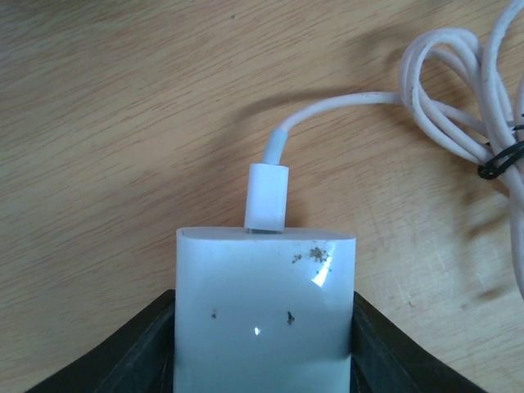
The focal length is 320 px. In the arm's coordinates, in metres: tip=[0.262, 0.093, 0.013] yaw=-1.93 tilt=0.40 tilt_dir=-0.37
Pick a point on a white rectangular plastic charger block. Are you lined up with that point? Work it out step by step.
White rectangular plastic charger block: at (264, 309)
Spot straight below the gripper: (261, 307)
Gap right in the picture ≈ 0.001 m
Gap up in the picture ≈ 0.010 m
Picture right, in the arm's axes = (cos(yaw), sin(yaw)) = (cos(-1.93), sin(-1.93)) = (-0.352, -0.936)
Picture up, in the arm's axes = (-sin(yaw), cos(yaw)) = (0.936, -0.352)
Move = gap right × picture right + gap up × picture up = 0.001 × (-0.352, -0.936) + 0.010 × (0.936, -0.352) = (0.009, -0.004) m
Goal = tip + move = (0.262, 0.093) + (0.009, -0.004) = (0.271, 0.089) m
Distance to move = √(0.009² + (-0.004)²) = 0.010 m
Lined up (within 0.02 m)? 0.010 < 0.02, so yes
